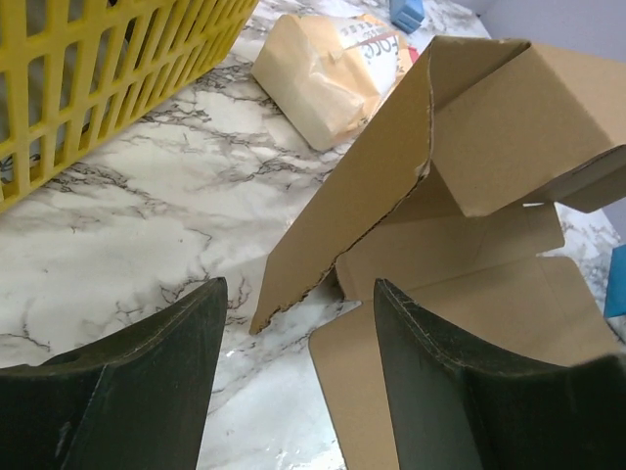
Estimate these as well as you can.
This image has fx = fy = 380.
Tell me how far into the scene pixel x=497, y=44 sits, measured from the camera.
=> 14.4 cm
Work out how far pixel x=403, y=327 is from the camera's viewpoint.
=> 9.9 cm
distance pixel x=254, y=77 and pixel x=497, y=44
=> 24.5 cm
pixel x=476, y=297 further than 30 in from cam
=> no
